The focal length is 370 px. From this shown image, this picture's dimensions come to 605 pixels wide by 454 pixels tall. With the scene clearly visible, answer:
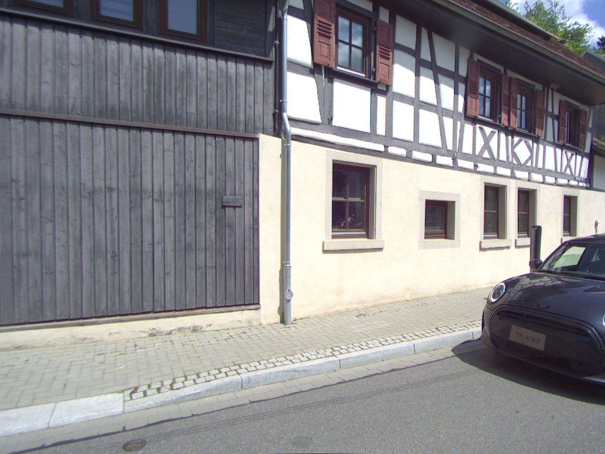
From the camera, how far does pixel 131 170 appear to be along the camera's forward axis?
15.1ft

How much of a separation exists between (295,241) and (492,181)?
5.43 m

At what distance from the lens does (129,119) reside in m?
4.54

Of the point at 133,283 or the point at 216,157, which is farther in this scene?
the point at 216,157

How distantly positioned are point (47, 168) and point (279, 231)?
110 inches

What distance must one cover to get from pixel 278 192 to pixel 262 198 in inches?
10.4

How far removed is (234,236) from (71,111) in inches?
91.7

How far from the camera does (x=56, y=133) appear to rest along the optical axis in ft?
14.2

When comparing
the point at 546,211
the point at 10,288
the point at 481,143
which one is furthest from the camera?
the point at 546,211

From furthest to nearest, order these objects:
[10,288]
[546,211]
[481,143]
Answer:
[546,211], [481,143], [10,288]

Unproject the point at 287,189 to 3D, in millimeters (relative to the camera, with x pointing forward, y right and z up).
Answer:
(5387, -204, 518)

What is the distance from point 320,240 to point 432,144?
342 cm

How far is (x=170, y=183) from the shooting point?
4757 millimetres

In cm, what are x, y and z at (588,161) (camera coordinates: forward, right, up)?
(1201, 955, 209)

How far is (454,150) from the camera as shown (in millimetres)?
7826

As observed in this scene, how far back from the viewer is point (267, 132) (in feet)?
17.4

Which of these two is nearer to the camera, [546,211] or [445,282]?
[445,282]

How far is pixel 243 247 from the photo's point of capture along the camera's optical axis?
16.7 feet

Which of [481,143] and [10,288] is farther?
[481,143]

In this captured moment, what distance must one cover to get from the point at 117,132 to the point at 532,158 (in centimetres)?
1005

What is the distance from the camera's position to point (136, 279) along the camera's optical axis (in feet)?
15.2

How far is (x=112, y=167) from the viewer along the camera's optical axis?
4.54 m

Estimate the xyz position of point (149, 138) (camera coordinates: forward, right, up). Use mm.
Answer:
(4652, -1867, 1037)
